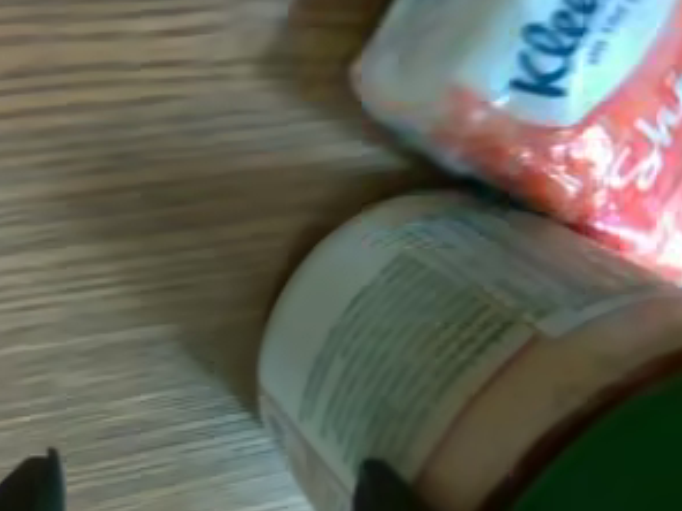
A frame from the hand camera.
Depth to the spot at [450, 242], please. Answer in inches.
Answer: 4.8 inches.
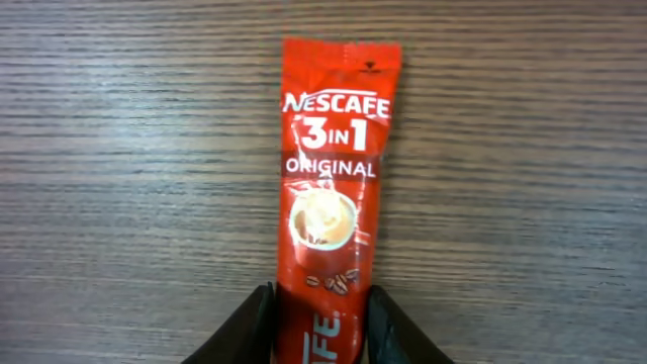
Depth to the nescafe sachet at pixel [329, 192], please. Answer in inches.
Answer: 3.4 inches.
